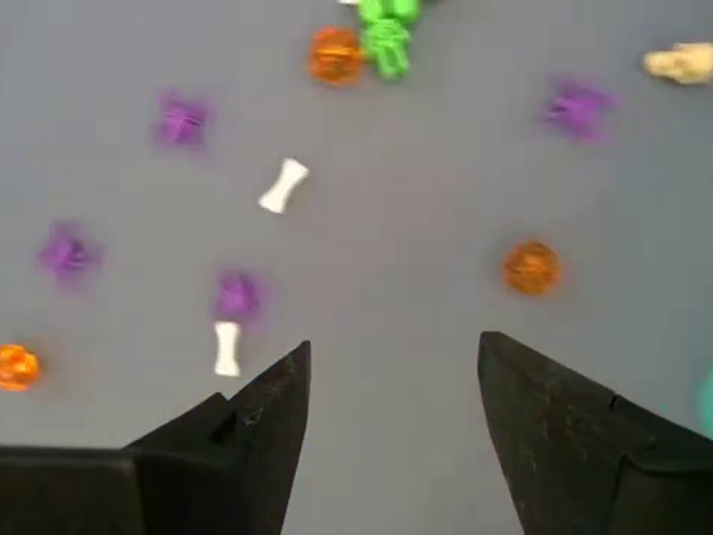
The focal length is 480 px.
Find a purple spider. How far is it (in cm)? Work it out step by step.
Pixel: (580, 103)
Opposite edges: (570, 136), (588, 86)
Size in pixels = sqrt((588 - 570)^2 + (136 - 86)^2) = 53 px
True size ≈ 2.3 cm
Depth = focal length * true size / size in pixels = 480 * 2.3 / 53 = 20.8 cm
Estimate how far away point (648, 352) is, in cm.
20.7
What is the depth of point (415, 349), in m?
0.217
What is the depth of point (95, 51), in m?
0.228
